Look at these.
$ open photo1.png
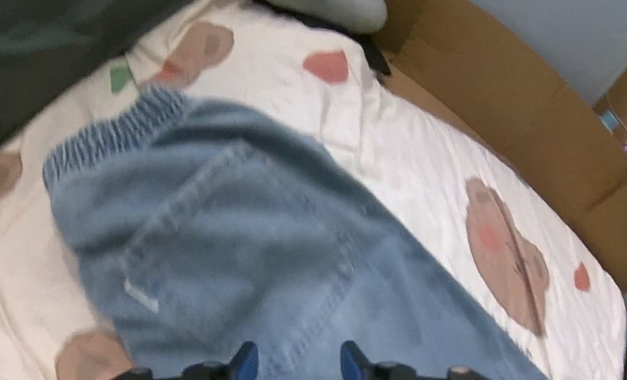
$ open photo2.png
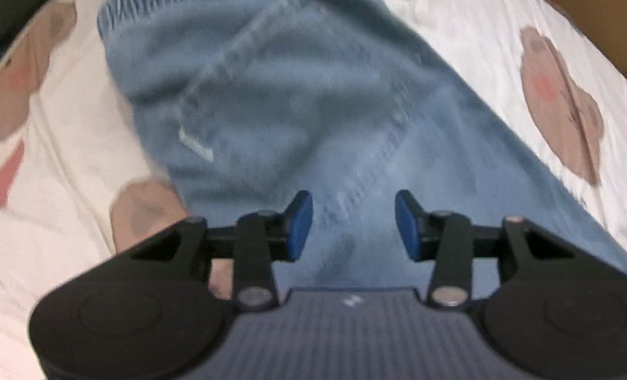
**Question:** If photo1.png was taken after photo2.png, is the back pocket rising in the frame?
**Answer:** no

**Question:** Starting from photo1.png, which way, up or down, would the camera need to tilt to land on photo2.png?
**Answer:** down

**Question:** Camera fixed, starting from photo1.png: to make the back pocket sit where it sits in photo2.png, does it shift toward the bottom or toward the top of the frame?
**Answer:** toward the top

